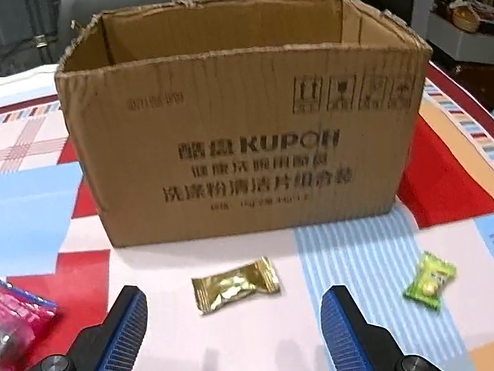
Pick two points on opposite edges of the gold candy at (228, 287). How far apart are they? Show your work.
Real span: about 6.0 cm
Opposite edges: (195, 297), (276, 273)
Span in the image = sqrt((276 - 195)^2 + (297 - 273)^2) = 84 px
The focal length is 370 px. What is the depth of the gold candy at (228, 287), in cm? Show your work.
Depth = focal length * real span / span in the image = 370 * 6.0 / 84 = 26.4 cm
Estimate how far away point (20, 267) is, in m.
0.276
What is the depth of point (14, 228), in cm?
31.2
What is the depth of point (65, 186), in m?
0.353
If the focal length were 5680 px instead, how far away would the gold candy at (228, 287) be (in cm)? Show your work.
Depth = focal length * real span / span in the image = 5680 * 6.0 / 84 = 405.7 cm
